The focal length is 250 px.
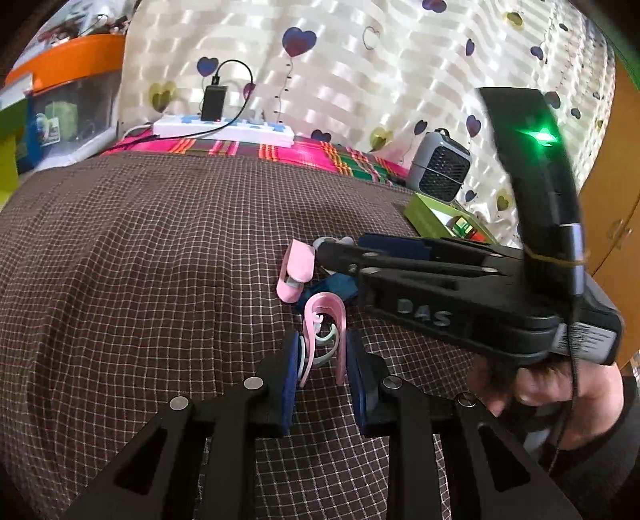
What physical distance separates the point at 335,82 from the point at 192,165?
1.085 feet

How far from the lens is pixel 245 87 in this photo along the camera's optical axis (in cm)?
36.1

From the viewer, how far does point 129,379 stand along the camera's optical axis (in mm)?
89

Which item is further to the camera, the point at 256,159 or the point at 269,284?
the point at 256,159

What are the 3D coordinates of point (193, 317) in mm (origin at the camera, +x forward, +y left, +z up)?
(129, 73, -26)

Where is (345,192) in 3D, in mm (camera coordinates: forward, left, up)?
(314, -35, 105)

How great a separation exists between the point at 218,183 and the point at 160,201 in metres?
0.069

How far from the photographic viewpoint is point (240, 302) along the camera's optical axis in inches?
5.80

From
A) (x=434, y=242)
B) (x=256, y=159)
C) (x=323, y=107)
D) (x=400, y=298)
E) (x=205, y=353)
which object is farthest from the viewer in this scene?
(x=323, y=107)

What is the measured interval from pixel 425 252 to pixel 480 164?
62.6cm

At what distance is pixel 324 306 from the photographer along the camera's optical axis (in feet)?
0.410

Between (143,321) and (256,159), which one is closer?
(143,321)

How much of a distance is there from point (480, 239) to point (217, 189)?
0.365 meters

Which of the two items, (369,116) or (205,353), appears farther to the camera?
(369,116)

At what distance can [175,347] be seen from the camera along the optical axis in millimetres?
112

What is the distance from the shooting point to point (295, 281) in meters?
0.151

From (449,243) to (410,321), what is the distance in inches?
3.46

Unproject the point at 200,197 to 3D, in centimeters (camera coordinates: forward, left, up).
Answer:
(21.0, 11.4, 7.1)

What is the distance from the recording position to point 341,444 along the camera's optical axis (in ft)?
0.344

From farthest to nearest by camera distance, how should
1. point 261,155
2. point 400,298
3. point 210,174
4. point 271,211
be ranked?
1. point 261,155
2. point 210,174
3. point 271,211
4. point 400,298

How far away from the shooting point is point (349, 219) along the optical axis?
264mm

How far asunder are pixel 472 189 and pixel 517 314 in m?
0.734

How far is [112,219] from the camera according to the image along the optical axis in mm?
152
